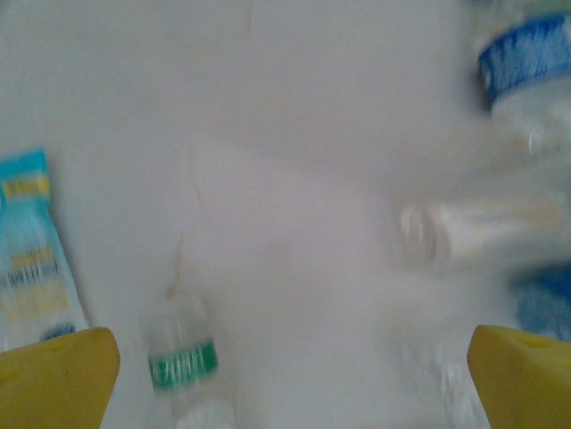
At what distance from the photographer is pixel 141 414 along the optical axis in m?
0.24

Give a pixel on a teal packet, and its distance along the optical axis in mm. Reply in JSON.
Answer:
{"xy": [31, 259], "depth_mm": 235}

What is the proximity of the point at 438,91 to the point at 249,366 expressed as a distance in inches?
9.87

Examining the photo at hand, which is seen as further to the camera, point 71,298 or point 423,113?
point 423,113

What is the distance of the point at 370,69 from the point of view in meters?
0.27

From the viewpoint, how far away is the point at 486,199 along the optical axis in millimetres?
245

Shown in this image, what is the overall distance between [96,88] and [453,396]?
345 mm

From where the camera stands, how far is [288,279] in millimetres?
252

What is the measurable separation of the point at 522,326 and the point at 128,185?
305mm

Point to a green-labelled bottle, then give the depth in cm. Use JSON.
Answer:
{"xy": [183, 362], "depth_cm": 19.9}

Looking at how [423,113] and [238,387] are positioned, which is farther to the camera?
[423,113]

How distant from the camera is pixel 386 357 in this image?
0.25 m

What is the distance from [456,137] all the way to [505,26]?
10.4 centimetres

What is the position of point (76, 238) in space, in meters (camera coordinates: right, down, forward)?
(-0.150, 0.017, 0.249)

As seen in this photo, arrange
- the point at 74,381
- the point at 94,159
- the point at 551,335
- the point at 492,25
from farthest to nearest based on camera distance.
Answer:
1. the point at 492,25
2. the point at 94,159
3. the point at 551,335
4. the point at 74,381

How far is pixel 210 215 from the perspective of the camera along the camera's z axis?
0.26 metres

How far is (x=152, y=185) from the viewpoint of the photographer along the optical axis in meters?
0.26

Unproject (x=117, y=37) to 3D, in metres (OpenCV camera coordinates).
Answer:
(-0.130, -0.136, 0.268)

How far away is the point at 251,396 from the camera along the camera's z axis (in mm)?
242
